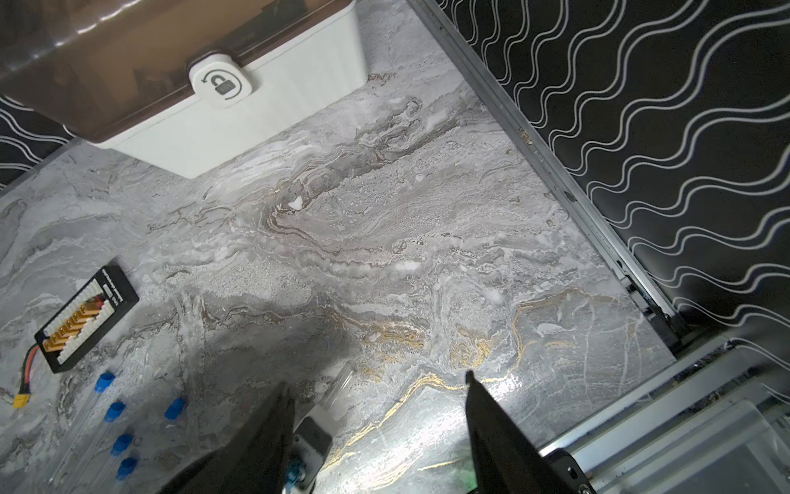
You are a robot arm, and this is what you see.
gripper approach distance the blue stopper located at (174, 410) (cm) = 16.9
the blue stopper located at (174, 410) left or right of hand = left
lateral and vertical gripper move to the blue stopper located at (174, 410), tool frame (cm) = 27.8 left, 26.1 down
